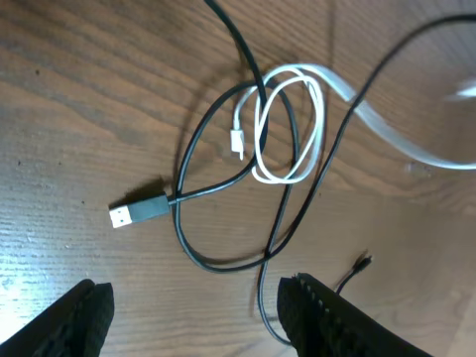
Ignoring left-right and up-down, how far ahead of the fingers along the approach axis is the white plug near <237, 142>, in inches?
The along-axis distance from the fingertips to the white plug near <237, 142> works out to 7 in.
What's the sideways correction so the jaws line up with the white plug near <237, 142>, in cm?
I need to move sideways to line up with the white plug near <237, 142>, and the move is 4 cm right.
